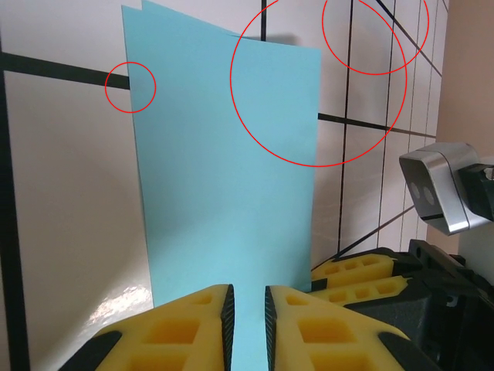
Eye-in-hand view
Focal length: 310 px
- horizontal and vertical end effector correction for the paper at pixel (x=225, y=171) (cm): 1.0 to the left, 2.1 up
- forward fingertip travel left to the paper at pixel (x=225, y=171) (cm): 5.0
